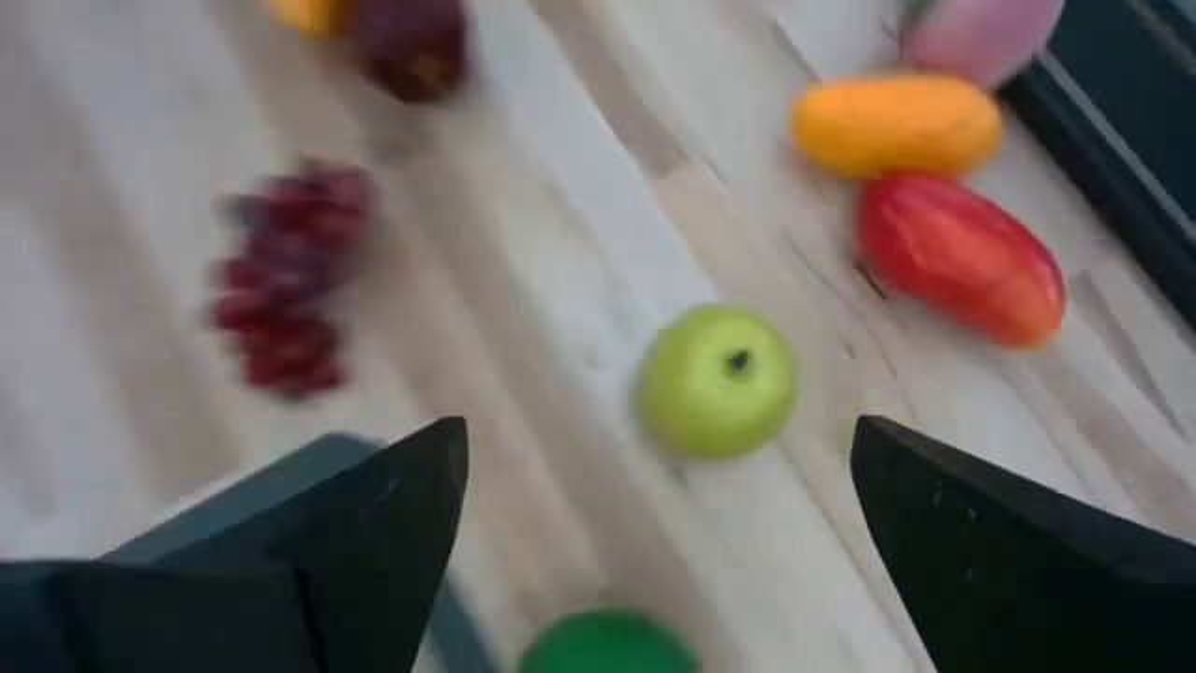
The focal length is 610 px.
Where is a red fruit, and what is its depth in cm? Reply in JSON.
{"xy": [948, 249], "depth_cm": 29.9}
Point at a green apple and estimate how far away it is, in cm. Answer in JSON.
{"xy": [716, 393], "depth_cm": 26.5}
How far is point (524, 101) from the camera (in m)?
0.367
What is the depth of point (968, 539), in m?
0.076
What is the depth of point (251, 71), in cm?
36.4
